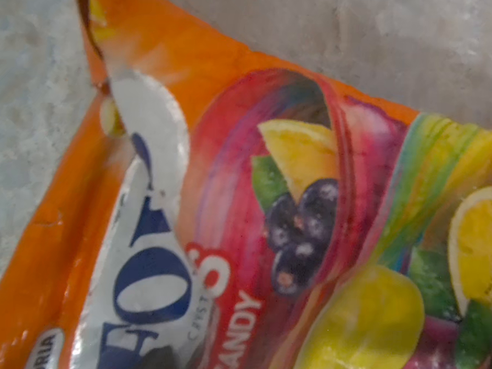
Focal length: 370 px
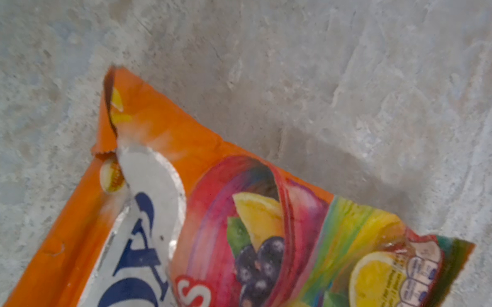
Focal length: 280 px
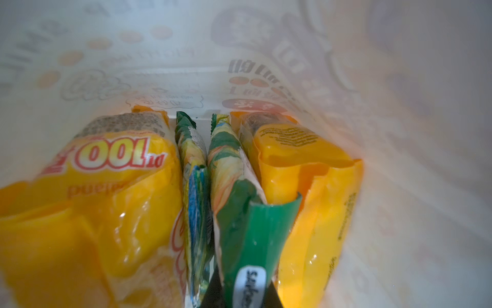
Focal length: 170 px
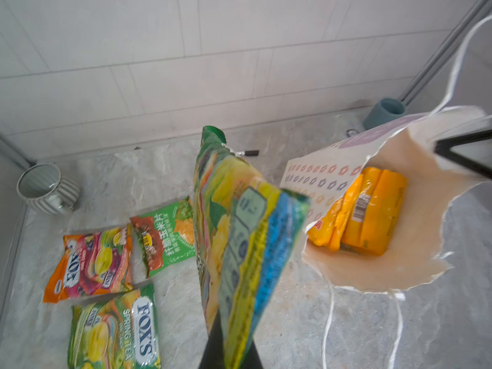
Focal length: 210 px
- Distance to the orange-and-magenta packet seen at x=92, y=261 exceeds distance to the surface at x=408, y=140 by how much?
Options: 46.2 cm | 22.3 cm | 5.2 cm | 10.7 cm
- 5.2 cm
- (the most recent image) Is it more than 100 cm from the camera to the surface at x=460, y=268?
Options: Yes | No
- No
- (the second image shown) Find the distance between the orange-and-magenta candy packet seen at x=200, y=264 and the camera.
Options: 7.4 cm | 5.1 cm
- 7.4 cm
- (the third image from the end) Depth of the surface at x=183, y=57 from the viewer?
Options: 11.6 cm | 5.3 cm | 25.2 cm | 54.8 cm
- 11.6 cm
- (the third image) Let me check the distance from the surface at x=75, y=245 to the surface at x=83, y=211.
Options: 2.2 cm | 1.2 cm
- 1.2 cm
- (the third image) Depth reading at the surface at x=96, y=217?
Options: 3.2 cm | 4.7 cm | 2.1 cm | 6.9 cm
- 6.9 cm
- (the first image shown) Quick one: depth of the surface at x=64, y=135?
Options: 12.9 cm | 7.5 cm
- 12.9 cm
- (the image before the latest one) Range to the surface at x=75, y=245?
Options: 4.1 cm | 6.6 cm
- 6.6 cm
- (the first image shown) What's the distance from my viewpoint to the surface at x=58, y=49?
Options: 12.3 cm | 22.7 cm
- 12.3 cm
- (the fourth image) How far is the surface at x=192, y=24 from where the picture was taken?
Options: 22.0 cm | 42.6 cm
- 42.6 cm
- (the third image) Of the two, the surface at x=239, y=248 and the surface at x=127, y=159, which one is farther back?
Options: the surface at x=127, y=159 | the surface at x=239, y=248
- the surface at x=127, y=159
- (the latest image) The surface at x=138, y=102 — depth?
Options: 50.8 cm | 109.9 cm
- 50.8 cm
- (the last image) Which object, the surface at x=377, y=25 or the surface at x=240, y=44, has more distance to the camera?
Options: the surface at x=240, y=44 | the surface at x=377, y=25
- the surface at x=377, y=25
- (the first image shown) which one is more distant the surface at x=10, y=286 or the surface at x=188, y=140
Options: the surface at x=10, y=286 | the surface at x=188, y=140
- the surface at x=10, y=286
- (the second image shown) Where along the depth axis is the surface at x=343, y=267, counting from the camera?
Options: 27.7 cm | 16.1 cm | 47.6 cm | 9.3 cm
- 9.3 cm
